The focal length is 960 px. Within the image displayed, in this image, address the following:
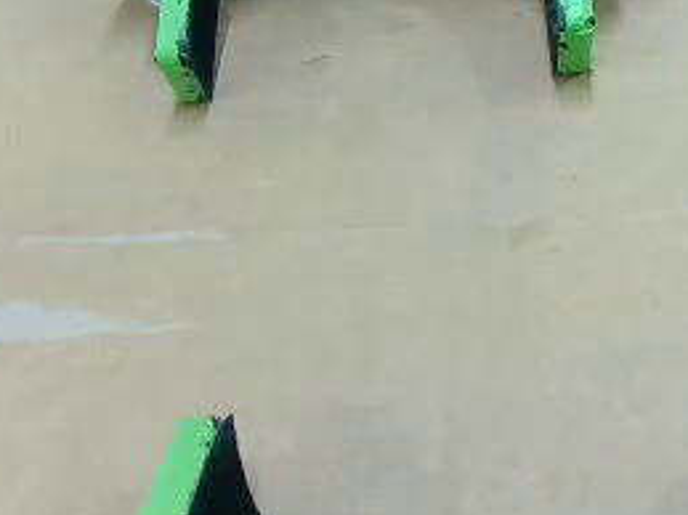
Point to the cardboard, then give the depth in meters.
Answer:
(452, 258), 0.189 meters

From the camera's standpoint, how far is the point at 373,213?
201 mm

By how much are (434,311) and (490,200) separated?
31 mm

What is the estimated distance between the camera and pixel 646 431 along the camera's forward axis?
0.157 metres

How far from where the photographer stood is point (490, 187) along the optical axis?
201 mm

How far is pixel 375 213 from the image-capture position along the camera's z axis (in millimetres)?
201

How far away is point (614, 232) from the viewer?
0.187 meters

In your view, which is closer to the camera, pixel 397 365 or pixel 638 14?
pixel 397 365

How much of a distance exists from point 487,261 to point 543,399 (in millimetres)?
34

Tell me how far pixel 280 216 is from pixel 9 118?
0.088m

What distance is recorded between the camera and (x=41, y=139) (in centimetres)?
23.3

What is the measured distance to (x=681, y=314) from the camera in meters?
0.172

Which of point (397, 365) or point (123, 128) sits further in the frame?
point (123, 128)

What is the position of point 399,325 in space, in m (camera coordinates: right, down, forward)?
(0.010, 0.013, 0.181)

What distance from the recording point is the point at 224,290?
0.192 metres

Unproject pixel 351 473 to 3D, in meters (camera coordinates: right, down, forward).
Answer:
(0.001, 0.037, 0.161)

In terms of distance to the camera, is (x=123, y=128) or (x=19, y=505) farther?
(x=123, y=128)

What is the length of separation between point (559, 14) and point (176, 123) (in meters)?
0.094
